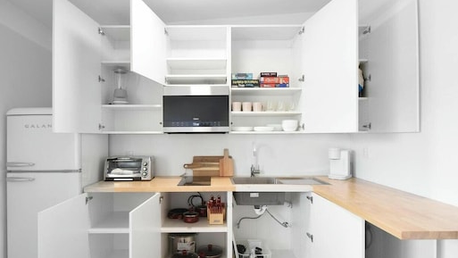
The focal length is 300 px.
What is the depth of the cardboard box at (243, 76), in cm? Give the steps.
Opposite edges: (231, 76), (253, 76)
True span ~ 19.1 cm
Apparent span = 253 - 231 = 22 px
Depth = focal length * true span / apparent span = 300 * 19.1 / 22 = 260.5 cm
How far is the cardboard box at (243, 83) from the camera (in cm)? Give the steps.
Opposite edges: (231, 83), (259, 83)
True span ~ 24.4 cm
Apparent span = 259 - 231 = 28 px
Depth = focal length * true span / apparent span = 300 * 24.4 / 28 = 261.4 cm
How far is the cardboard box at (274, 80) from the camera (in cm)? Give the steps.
Opposite edges: (259, 79), (289, 79)
True span ~ 26.6 cm
Apparent span = 289 - 259 = 30 px
Depth = focal length * true span / apparent span = 300 * 26.6 / 30 = 266.0 cm
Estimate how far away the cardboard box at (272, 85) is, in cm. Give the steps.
Opposite edges: (259, 85), (289, 85)
True span ~ 26.3 cm
Apparent span = 289 - 259 = 30 px
Depth = focal length * true span / apparent span = 300 * 26.3 / 30 = 263.0 cm
